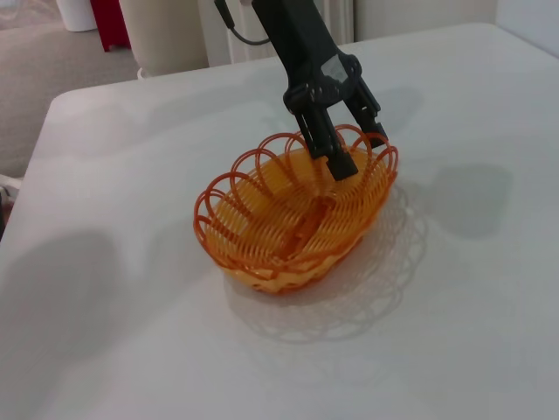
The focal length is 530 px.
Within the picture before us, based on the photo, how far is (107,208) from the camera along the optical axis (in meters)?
0.489

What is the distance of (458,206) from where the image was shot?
1.394ft

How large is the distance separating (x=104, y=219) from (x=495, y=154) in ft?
1.176

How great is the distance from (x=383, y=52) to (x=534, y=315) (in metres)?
0.485

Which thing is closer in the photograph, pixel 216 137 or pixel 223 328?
pixel 223 328

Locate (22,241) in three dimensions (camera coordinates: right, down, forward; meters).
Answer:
(-0.226, 0.026, 0.459)

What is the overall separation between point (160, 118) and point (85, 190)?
154mm

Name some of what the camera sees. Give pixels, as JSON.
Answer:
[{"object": "basket", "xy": [292, 211]}]

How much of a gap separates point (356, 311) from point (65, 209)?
11.74 inches

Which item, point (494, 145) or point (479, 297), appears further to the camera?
point (494, 145)

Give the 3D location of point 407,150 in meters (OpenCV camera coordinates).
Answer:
(0.117, -0.058, 0.505)

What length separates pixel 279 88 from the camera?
0.670 metres

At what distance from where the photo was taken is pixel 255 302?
0.370 metres

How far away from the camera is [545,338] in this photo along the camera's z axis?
0.316 m

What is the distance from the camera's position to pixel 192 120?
24.51 inches

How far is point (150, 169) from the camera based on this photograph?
0.539 m

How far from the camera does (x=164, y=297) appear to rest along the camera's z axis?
386 mm
